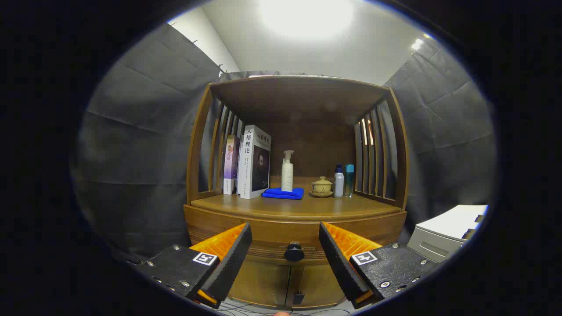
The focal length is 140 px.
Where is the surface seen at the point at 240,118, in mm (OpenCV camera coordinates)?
(-202, -239, 607)

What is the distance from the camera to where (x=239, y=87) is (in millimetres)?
349

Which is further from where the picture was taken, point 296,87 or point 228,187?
point 228,187

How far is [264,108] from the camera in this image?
1.680 feet

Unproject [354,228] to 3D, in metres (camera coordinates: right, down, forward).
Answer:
(0.145, 0.154, 0.243)

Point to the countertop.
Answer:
(351,206)

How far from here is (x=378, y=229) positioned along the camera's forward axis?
0.236 metres

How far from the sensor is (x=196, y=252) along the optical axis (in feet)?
0.210

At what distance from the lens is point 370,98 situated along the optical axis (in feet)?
1.136

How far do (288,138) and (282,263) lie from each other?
56.3 centimetres

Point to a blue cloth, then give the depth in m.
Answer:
(283, 193), 0.471 m

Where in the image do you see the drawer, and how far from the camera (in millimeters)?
(281, 230), 255 millimeters

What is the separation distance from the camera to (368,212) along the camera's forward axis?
0.900 feet

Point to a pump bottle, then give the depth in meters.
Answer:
[287,172], 0.528 meters

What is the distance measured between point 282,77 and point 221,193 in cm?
45.9

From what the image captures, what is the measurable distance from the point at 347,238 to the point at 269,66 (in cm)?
278.5

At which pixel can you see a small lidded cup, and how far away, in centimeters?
[321, 186], 49.1 centimeters

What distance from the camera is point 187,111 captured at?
869 mm

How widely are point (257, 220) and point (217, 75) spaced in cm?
169.6

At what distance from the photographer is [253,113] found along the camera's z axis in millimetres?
565

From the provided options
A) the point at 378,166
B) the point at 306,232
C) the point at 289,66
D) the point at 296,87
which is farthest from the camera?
the point at 289,66

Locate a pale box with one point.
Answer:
(445, 235)

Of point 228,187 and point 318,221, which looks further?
point 228,187
